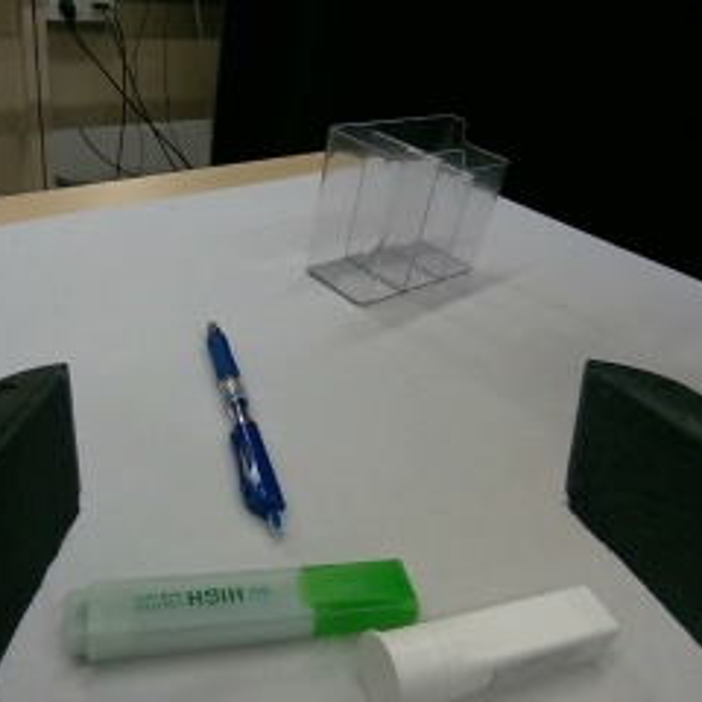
In image terms, the vertical direction the blue pen at (258, 487) must move to reach the green-capped tube at (182, 612) is down.
To be horizontally centred in the photo, the green-capped tube at (182, 612) would need to move right.
